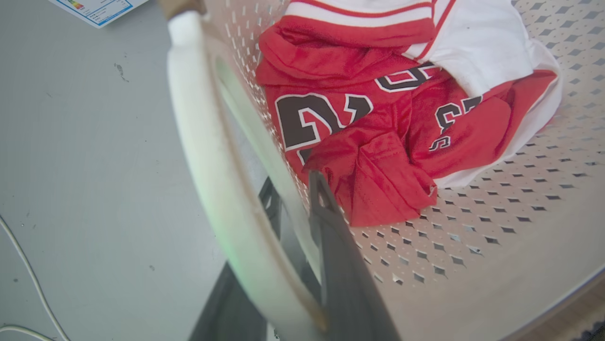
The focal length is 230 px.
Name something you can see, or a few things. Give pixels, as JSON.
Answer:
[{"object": "white side handle", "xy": [198, 132]}]

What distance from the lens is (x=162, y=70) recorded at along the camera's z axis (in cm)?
43.3

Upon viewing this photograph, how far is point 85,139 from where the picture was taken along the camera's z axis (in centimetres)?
43.4

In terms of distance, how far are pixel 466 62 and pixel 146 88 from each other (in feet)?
1.64

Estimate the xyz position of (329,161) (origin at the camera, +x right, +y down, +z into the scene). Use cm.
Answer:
(2.4, -0.2, 20.4)

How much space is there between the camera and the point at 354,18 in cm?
18.0

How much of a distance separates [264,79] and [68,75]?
472 mm

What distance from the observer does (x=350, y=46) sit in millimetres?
189

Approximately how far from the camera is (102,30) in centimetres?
41.4

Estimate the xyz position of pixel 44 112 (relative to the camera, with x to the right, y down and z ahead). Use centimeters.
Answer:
(-50.0, -9.9, 42.0)

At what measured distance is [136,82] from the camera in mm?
431

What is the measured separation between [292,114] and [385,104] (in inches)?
3.23

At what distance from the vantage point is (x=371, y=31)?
178 millimetres

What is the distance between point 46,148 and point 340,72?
58.7cm

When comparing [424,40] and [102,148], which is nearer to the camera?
[424,40]

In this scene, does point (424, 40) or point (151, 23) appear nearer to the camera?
point (424, 40)

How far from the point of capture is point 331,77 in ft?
0.65
